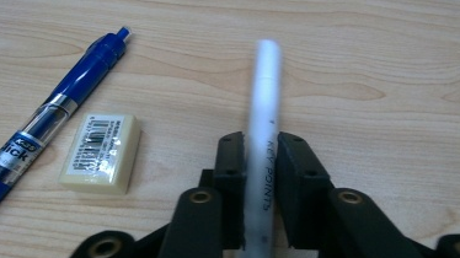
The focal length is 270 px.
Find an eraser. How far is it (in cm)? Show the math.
Position in the image: (100, 152)
Endpoints: (91, 191), (109, 115)
Apparent span = √((109 − 91)² + (191 − 115)²) = 78 px
Real span ≈ 3.2 cm
Distance = focal length × real span / apparent span = 270 × 3.2 / 78 = 11.1 cm
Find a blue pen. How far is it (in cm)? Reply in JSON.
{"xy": [58, 105], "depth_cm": 12.0}
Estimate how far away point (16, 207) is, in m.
0.106
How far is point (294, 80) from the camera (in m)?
0.138
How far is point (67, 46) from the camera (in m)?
0.150
